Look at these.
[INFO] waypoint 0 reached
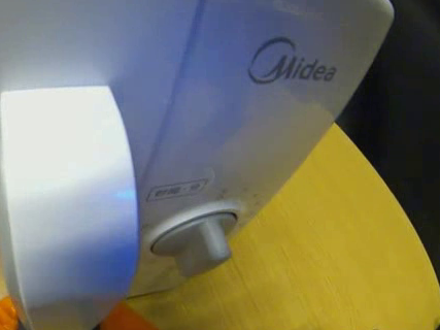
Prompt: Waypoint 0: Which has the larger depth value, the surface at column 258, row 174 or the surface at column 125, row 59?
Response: surface at column 258, row 174

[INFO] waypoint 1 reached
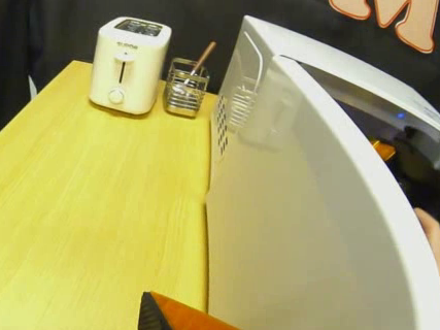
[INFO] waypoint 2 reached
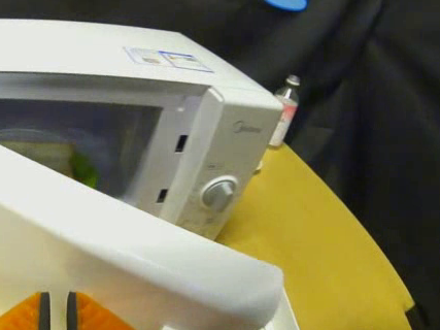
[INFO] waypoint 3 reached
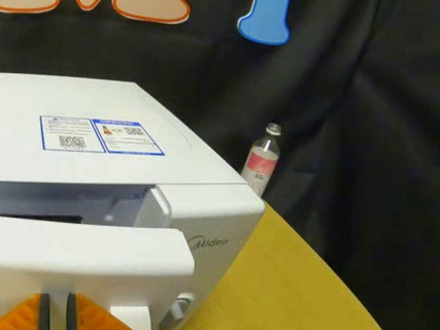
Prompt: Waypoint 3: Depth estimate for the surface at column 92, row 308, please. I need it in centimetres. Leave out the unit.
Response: 11.4

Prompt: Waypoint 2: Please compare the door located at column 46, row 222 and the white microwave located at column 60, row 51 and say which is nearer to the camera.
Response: door

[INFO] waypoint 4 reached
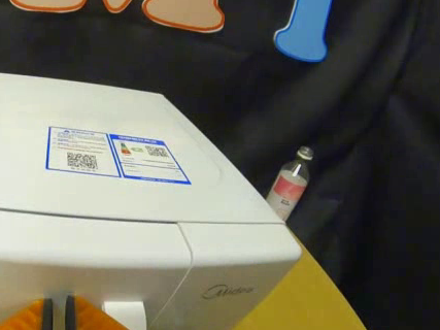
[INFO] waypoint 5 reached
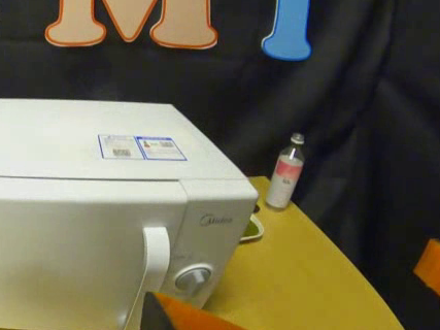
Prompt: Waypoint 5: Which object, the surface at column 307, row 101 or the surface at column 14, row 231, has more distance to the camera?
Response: surface at column 307, row 101

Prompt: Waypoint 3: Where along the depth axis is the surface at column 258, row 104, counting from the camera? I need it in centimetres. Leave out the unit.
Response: 68.6

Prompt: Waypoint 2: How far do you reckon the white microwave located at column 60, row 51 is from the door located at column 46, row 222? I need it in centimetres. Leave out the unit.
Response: 21.5

